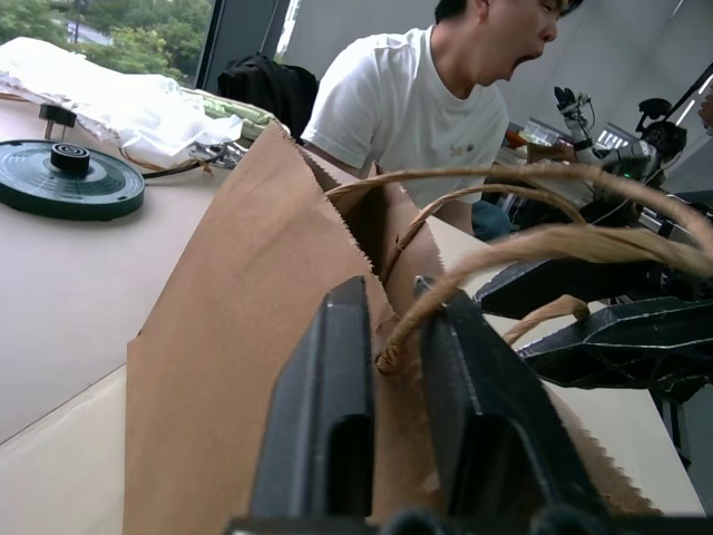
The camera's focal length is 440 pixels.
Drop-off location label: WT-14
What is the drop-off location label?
WT-14
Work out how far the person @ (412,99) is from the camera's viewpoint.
0.888 meters
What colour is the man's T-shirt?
The man's T-shirt is white.
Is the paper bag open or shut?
Partly open
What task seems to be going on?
Robot grippers handling a paper bag
